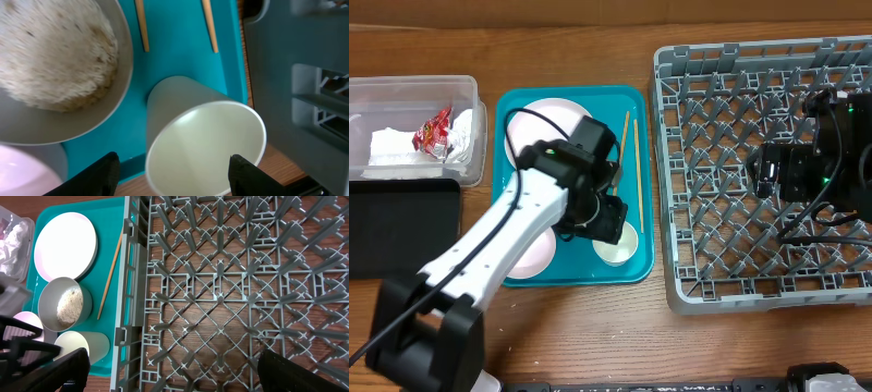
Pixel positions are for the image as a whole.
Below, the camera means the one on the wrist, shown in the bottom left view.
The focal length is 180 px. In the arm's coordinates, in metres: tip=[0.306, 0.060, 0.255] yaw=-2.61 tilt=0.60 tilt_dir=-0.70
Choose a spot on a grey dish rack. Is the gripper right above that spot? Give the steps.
Grey dish rack: at (229, 294)
Where the gripper would land: (202, 329)
Offset right in the picture ≈ 0.051 m
Offset up in the picture ≈ 0.066 m
Picture right, in the arm's axes = (cos(yaw), sin(yaw)) = (cos(-2.61), sin(-2.61)) = (-0.862, -0.507)
Picture up, in the arm's axes = (-sin(yaw), cos(yaw)) = (0.507, -0.862)
Move = offset right × picture right + offset up × picture up = 0.051 × (-0.862, -0.507) + 0.066 × (0.507, -0.862) = (-0.010, -0.083) m
New position = tip + move = (0.306, 0.060) + (-0.010, -0.083) = (0.296, -0.023) m
Length of the move = √((-0.010)² + (-0.083)²) = 0.084 m
Lined up (within 0.02 m)? 0.084 ≥ 0.02, so no
